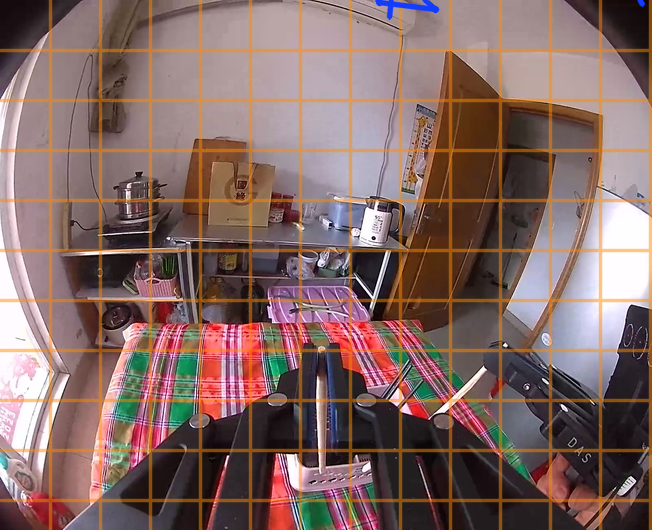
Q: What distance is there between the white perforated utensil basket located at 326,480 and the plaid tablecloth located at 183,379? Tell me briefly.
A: About 0.316 metres apart.
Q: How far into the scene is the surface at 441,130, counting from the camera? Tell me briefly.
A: 1.031 metres, roughly.
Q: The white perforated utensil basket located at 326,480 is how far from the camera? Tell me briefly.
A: Depth: 0.269 metres.
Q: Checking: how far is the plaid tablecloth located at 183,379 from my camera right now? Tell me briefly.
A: Looks like 0.403 metres.
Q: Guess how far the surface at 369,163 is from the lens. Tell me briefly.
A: Approximately 1.477 metres.
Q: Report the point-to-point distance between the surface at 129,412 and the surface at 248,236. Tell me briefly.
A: About 0.904 metres apart.
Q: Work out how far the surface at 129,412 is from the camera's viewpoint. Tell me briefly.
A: About 0.295 metres from the camera.
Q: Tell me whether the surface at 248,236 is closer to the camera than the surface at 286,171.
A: yes
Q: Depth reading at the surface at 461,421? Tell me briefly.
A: I'd say 0.408 metres.
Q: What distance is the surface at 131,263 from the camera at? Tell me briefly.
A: It's about 1.004 metres away.
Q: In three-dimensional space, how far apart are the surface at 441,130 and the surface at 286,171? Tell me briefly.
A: Roughly 0.917 metres.
